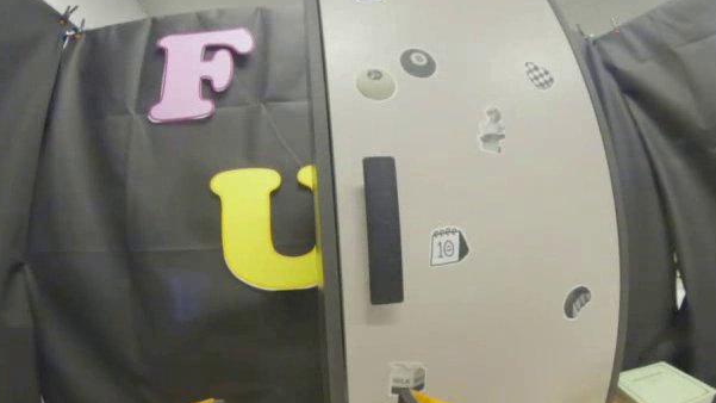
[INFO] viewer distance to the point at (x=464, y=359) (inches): 15.4
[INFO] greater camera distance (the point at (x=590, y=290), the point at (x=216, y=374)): point at (x=216, y=374)
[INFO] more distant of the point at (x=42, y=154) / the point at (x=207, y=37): point at (x=207, y=37)
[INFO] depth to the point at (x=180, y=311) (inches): 31.9
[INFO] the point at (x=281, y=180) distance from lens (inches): 35.8
